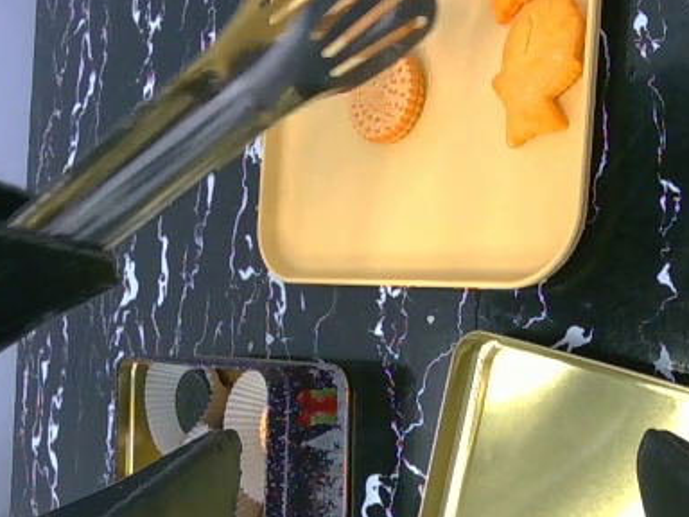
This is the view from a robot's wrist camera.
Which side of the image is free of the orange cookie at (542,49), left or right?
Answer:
Left
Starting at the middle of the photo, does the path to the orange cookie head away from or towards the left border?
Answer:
Away from
